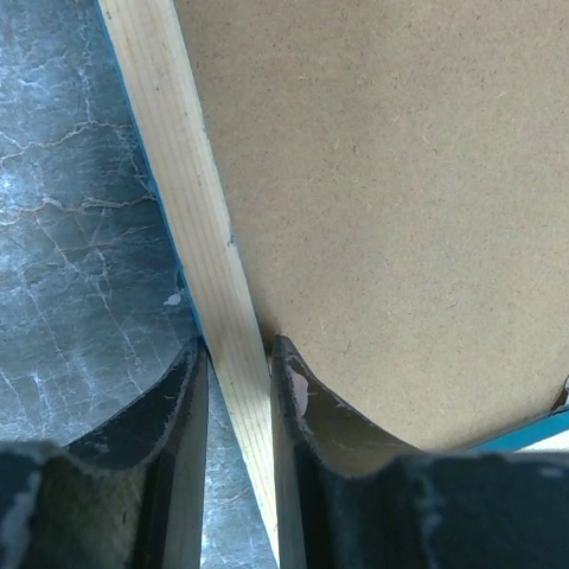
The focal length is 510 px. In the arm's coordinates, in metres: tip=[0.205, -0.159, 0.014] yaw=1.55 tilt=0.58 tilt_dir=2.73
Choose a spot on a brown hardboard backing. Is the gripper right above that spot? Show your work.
Brown hardboard backing: pixel (477, 151)
Going straight down, the gripper lands at: (235, 341)
Error right in the image ≈ 0.072 m
Error up in the image ≈ 0.055 m
Image right, in the arm's axes = (cos(yaw), sin(yaw)) = (cos(1.55), sin(1.55)) = (0.021, 1.000)
Image up, in the arm's axes = (-sin(yaw), cos(yaw)) = (-1.000, 0.021)
Move = error right · image right + error up · image up = 0.072 · (0.021, 1.000) + 0.055 · (-1.000, 0.021) = (-0.053, 0.073) m
Target = tip + move = (0.205, -0.159) + (-0.053, 0.073) = (0.152, -0.086) m
Distance to move = √((-0.053)² + 0.073²) = 0.090 m
Lined up (within 0.02 m)? 0.090 ≥ 0.02, so no
